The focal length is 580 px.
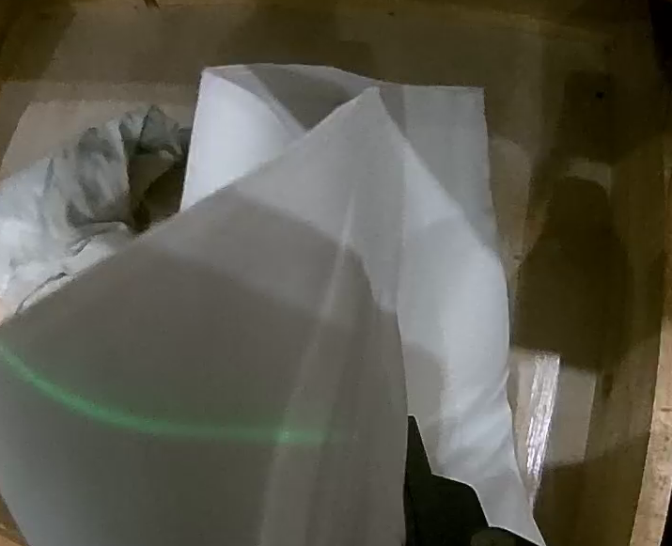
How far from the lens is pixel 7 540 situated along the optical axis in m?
0.16

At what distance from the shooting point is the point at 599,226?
225mm

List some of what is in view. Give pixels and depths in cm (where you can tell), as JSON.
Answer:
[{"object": "white cloth", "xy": [231, 402]}, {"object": "crumpled grey-white garment", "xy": [81, 205], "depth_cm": 22.2}]

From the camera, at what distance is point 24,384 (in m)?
0.05

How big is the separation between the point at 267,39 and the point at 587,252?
0.610 ft

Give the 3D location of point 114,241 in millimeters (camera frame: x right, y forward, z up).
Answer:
(-91, 225, 13)

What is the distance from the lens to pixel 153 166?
0.24m

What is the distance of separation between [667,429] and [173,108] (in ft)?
0.84

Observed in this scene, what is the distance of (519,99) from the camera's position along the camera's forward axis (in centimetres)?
24.9

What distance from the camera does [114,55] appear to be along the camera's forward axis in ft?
0.96

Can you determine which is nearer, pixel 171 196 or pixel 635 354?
pixel 635 354

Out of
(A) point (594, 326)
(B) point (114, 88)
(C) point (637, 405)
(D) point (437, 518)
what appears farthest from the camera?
(B) point (114, 88)

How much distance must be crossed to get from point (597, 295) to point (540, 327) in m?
0.03

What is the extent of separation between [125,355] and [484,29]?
0.863 ft

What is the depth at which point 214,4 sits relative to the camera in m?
0.29

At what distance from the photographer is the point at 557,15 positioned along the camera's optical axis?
24.8 centimetres

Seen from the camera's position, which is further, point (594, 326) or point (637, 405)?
point (594, 326)

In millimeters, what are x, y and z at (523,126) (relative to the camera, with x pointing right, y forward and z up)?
(83, 244, 66)
